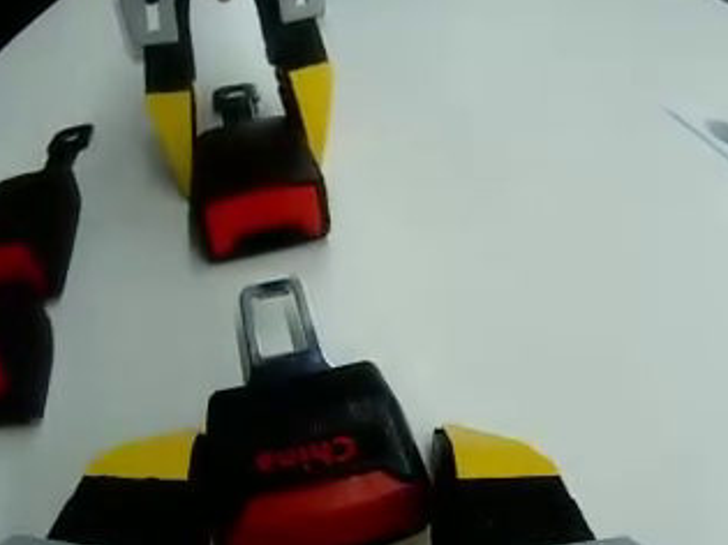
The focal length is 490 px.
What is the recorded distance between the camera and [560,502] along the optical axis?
79 millimetres

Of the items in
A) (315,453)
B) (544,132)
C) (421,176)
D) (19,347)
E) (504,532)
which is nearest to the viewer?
(504,532)

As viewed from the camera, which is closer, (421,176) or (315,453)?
(315,453)

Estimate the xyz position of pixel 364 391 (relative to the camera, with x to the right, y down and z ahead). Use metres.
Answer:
(0.000, 0.030, 0.119)

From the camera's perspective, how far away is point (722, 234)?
202mm

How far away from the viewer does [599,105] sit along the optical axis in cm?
29.6

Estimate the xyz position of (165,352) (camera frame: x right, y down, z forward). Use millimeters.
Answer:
(-67, 28, 157)

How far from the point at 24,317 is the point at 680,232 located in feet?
0.916

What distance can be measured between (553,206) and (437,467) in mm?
147

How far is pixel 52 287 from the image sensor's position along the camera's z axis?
0.531 feet

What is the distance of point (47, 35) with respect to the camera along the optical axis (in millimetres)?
486

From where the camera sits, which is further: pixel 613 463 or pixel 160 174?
pixel 160 174

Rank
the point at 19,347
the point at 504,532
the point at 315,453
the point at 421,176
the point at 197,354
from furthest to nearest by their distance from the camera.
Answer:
the point at 421,176 > the point at 197,354 > the point at 19,347 > the point at 315,453 > the point at 504,532

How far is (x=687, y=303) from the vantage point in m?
0.171

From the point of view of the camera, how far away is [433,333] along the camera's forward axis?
16.5 cm

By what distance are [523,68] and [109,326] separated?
330 mm

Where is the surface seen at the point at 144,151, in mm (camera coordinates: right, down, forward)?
(-125, -69, 254)

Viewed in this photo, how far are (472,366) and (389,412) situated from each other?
4.9 cm

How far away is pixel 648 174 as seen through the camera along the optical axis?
0.238 metres

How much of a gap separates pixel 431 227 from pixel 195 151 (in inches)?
4.28

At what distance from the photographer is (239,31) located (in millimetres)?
414

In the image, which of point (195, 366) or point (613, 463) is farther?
point (195, 366)

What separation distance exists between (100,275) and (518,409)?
0.544 ft
